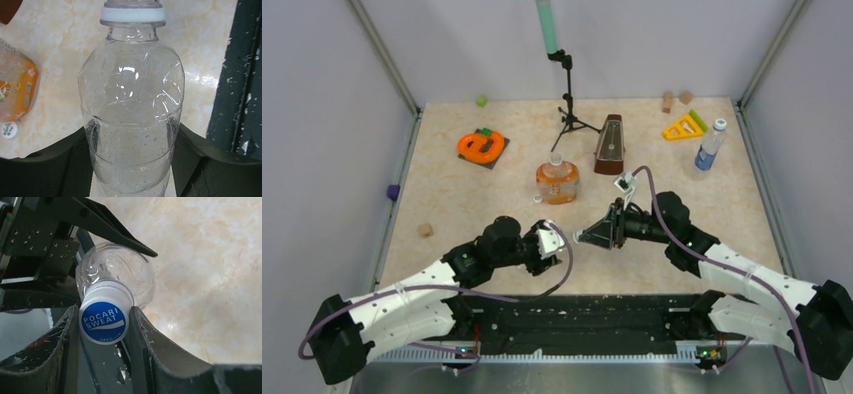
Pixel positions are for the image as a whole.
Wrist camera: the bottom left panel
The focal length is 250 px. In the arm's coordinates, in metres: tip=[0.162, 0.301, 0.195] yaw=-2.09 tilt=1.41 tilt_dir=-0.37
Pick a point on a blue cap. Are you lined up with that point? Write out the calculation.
Blue cap: pixel (103, 321)
Where the gripper would land, going straight down: (106, 311)
Error right in the picture ≈ 0.004 m
Error up in the picture ≈ -0.008 m
Picture right, in the arm's axes = (cos(yaw), sin(yaw)) = (cos(-2.09), sin(-2.09)) = (-0.496, -0.868)
Picture up, in the arm's axes = (-sin(yaw), cos(yaw)) = (0.868, -0.496)
Move = error right × picture right + error up × picture up = 0.004 × (-0.496, -0.868) + (-0.008) × (0.868, -0.496) = (-0.009, 0.000) m
Target = tip + move = (0.162, 0.301) + (-0.009, 0.000) = (0.153, 0.301) m
Length of the move = √((-0.009)² + 0.000²) = 0.009 m
Lined up (within 0.02 m)? 0.009 < 0.02, so yes
